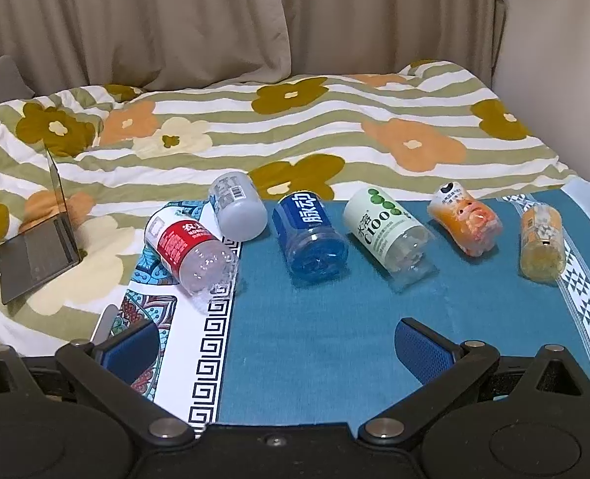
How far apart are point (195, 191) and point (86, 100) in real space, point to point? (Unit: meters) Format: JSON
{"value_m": 0.856}
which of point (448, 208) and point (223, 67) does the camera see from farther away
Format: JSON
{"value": "point (223, 67)"}
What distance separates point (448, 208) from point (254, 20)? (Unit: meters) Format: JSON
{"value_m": 1.153}
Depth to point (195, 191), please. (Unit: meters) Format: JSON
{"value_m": 0.839}
